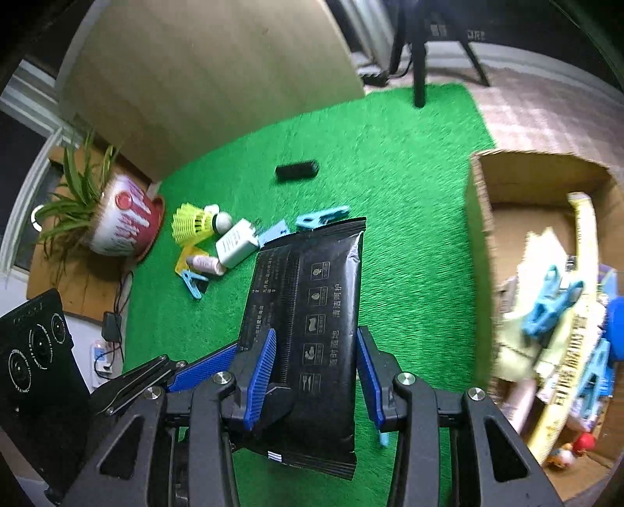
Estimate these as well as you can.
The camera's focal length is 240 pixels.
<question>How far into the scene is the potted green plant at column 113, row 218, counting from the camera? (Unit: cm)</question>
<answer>30.4 centimeters.</answer>
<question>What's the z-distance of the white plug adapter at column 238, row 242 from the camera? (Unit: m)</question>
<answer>0.259 meters.</answer>
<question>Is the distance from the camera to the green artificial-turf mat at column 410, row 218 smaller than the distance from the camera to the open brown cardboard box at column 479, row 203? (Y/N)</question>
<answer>N.</answer>
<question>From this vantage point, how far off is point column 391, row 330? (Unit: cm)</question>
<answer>18.2 centimeters.</answer>
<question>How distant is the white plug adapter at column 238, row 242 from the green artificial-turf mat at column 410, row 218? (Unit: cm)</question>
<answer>18.1 centimeters.</answer>
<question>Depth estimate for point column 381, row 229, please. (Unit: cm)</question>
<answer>21.1 centimeters.</answer>
